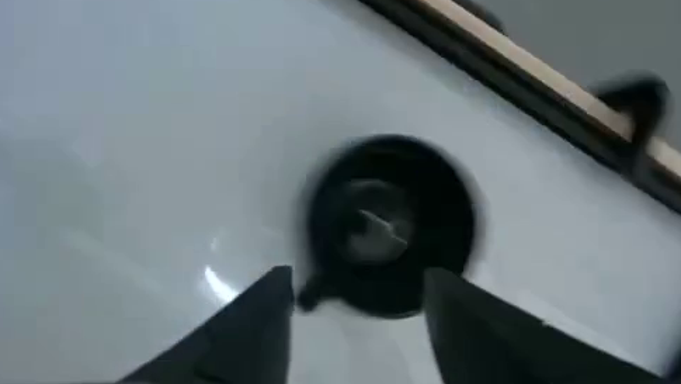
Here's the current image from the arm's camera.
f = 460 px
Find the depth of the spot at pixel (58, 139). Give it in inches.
13.5 in.
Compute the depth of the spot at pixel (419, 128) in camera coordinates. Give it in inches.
14.6 in.
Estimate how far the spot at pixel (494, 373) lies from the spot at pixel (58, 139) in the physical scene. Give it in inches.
14.4 in.
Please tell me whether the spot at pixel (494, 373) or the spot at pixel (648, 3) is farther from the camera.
The spot at pixel (648, 3).
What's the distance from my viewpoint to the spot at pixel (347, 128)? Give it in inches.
14.4 in.
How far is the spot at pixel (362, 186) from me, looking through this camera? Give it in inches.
13.4 in.
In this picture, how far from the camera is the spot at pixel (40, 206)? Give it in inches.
13.3 in.
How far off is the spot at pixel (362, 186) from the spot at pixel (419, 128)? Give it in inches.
2.9 in.
